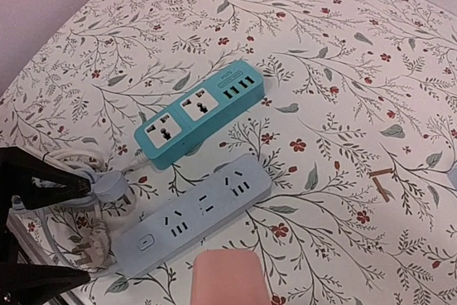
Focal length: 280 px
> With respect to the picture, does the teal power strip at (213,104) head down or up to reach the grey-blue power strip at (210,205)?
Down.
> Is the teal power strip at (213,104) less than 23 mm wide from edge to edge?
No.
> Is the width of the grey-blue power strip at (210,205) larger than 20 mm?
Yes.
